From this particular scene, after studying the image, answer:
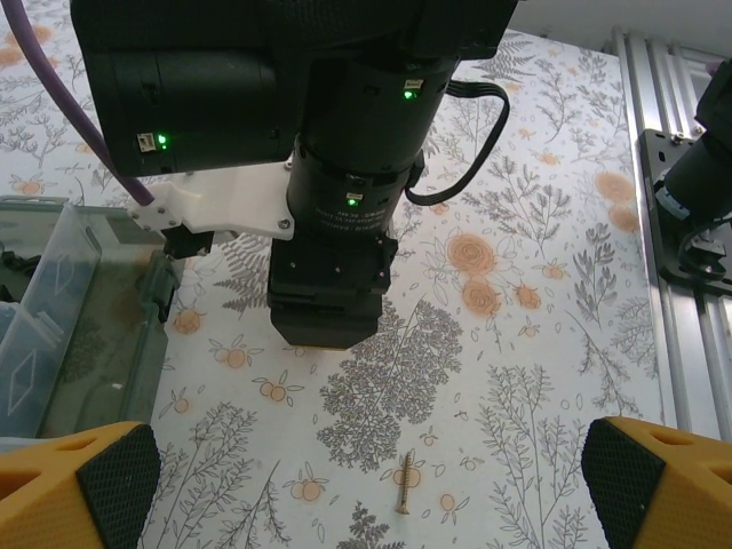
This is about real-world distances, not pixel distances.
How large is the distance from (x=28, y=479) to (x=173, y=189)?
16.6 cm

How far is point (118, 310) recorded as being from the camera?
30.4cm

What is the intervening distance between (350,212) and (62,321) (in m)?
0.201

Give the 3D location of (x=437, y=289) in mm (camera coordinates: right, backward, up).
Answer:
(58, -344, -12)

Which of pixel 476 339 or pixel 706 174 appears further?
pixel 706 174

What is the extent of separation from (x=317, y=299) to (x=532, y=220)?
0.800 ft

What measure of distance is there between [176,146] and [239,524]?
0.205 m

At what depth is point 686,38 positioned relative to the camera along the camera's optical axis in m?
0.619

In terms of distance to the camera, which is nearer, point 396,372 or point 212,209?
point 212,209

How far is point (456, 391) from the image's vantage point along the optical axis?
301mm

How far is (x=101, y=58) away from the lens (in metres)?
0.122

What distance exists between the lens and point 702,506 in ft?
0.204

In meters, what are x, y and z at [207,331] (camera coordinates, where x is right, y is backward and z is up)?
(-0.104, -0.305, -0.038)

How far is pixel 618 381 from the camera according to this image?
12.52 inches

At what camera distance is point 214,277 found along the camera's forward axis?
0.328 meters

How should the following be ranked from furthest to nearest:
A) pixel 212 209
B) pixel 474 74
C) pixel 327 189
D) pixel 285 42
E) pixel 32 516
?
pixel 474 74
pixel 212 209
pixel 327 189
pixel 285 42
pixel 32 516

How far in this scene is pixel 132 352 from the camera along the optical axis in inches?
11.38

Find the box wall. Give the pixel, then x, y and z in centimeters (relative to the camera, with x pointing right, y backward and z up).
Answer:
(69,332), at (-18.7, -28.6, -3.7)
